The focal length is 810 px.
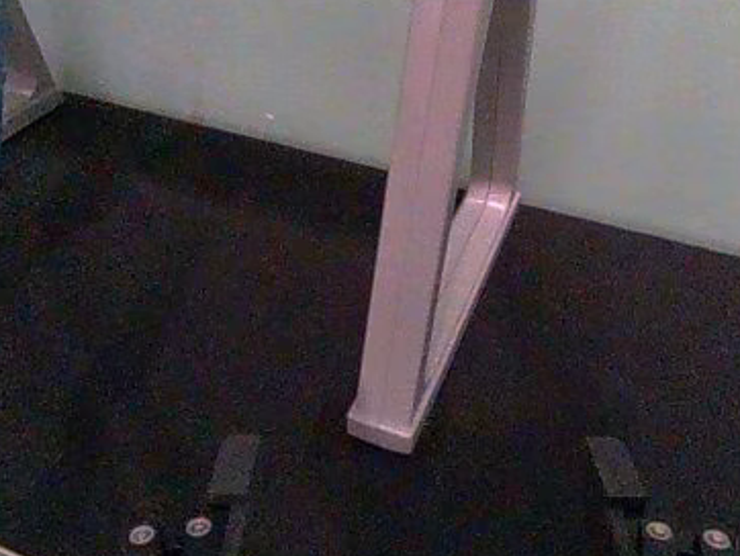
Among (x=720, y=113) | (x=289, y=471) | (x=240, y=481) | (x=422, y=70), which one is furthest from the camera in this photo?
(x=720, y=113)

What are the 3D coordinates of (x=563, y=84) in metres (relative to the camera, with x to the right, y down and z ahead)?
(0.093, -0.093, 0.377)

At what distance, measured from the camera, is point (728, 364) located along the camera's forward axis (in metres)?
0.335

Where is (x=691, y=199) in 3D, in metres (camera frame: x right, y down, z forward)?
(0.158, -0.039, 0.389)

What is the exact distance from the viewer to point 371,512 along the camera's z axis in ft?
0.920

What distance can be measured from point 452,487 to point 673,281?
158mm

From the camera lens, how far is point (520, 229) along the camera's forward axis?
39.9 centimetres

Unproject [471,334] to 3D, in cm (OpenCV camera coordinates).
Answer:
(4.3, 2.3, 34.4)

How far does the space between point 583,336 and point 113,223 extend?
22.7cm

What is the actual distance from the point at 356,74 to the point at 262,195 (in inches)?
3.17

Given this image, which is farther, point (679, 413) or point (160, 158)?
point (160, 158)

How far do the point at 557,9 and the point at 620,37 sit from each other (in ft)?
0.103

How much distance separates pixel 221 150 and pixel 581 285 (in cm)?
21.0

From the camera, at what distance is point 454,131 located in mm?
243

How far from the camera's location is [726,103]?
356 mm

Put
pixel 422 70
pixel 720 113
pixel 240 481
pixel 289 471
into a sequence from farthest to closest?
1. pixel 720 113
2. pixel 289 471
3. pixel 422 70
4. pixel 240 481

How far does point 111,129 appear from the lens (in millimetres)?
459

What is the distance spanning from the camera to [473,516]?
0.281 metres

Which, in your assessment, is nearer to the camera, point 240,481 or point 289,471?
point 240,481

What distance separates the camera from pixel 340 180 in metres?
0.429

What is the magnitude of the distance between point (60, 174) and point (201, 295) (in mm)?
127

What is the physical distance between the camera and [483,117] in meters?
0.359
